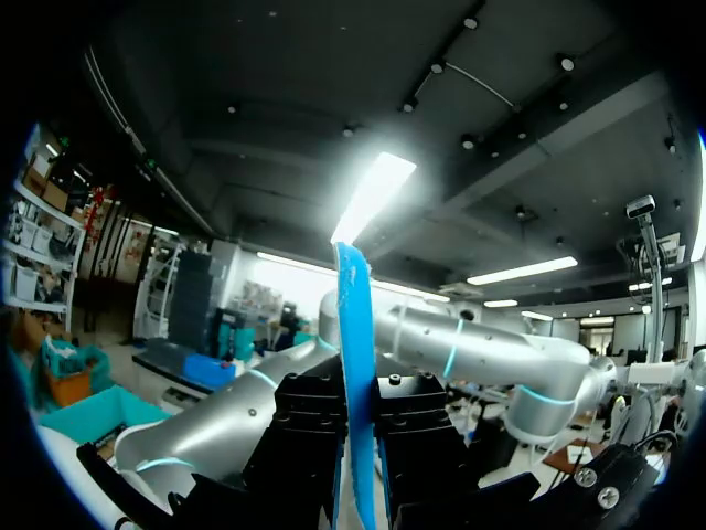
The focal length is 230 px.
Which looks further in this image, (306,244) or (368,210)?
(306,244)

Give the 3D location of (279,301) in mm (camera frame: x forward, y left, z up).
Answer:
(4714, 1696, -640)

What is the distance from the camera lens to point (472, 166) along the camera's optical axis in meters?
1.98

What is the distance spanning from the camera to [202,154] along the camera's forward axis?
2.68 meters

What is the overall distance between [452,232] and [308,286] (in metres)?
3.23

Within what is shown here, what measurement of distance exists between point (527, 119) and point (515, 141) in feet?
0.81

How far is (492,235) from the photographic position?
9.666 feet

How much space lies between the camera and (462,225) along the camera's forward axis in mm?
3120

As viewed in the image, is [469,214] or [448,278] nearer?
[469,214]

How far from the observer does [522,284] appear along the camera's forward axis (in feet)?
14.62

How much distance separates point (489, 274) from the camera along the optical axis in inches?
141.94

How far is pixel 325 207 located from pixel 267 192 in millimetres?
1061

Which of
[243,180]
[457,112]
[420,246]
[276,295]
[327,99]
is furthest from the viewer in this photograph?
[276,295]

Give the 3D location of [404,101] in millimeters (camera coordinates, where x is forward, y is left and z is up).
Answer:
(1619, -388, 1493)

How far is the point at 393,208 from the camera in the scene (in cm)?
329.1

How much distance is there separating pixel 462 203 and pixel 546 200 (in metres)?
1.20

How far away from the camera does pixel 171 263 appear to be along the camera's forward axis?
3199 millimetres
